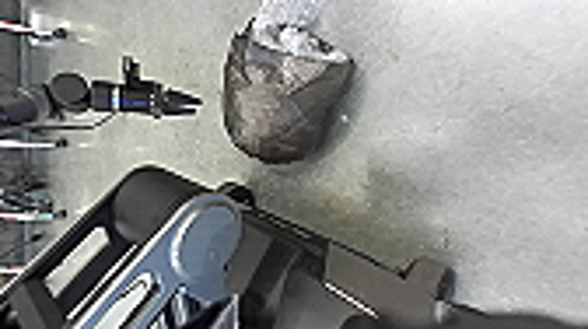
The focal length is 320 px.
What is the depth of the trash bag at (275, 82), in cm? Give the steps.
True size ≈ 25.9 cm
Edge pixels: (225, 82), (344, 82)
Size in the image = 344 - 225 = 119 px
Distance = focal length · true size / size in the image = 320 · 25.9 / 119 = 69.6 cm
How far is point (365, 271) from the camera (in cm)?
55.7
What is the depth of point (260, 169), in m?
0.963
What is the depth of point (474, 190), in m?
0.614
